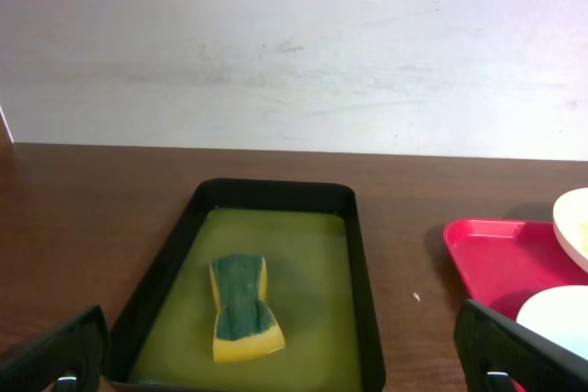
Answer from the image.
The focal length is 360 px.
1. Along the horizontal axis of the image, is the red tray seen at [514, 262] left or right of the dark tray seen at [221, 194]?
right
2. Considering only straight-line distance, is the green-and-yellow sponge within 40 cm of the gripper's fingertips? Answer yes or no.
yes
3. Considering only the image's vertical axis, to reach the red tray seen at [514, 262], which way does the dark tray seen at [221, 194] need to move?
down
4. Depth from the camera, the dark tray seen at [221, 194] as reference: is the green-and-yellow sponge farther or closer?
closer
